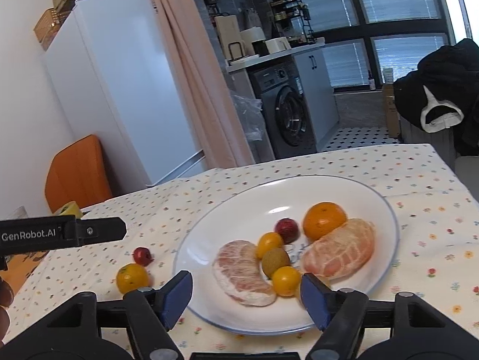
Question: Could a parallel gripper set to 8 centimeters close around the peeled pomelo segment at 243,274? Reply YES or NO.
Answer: YES

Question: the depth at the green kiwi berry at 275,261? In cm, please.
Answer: Estimated at 23.8 centimeters.

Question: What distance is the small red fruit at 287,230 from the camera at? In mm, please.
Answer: I'd say 272 millimeters.

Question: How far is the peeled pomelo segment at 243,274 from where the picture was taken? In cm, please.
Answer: 24.1 centimeters or so.

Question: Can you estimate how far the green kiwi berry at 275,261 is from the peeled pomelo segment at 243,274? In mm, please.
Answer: Roughly 31 millimeters.

